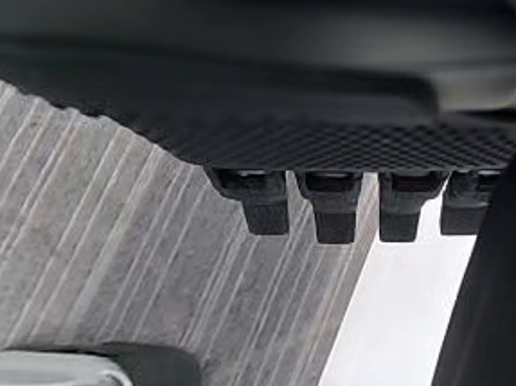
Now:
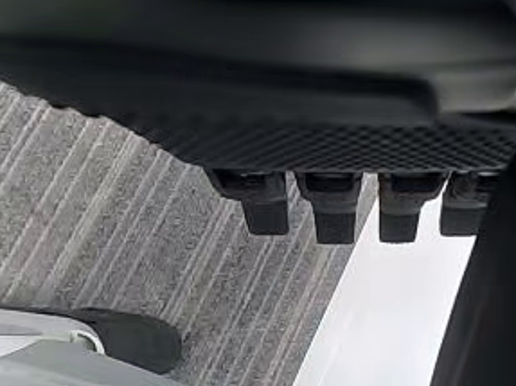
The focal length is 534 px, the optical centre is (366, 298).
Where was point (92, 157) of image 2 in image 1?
[108, 194]
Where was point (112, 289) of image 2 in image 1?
[132, 322]
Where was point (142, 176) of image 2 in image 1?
[156, 211]
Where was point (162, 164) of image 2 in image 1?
[174, 197]
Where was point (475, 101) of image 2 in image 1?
on the gripper
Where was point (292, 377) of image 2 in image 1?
out of view
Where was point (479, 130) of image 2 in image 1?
on the gripper
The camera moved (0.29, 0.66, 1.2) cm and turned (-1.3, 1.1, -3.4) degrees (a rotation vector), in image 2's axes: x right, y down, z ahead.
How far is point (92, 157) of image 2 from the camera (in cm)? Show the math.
Match in image 1: (108, 194)
Lens distortion: small
Corrected for the turn = (108, 194) rotated by (1.3, -1.1, 3.4) degrees = (101, 165)
Shift in x = 101 - 92 = 9 px, too small to triangulate
Depth by eye: about 58.4 cm
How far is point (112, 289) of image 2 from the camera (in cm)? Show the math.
Match in image 1: (132, 322)
Lens distortion: small
Corrected for the turn = (132, 322) rotated by (1.3, -1.1, 3.4) degrees = (119, 296)
Shift in x = 119 - 112 = 7 px, too small to triangulate
Depth by eye: about 59.2 cm
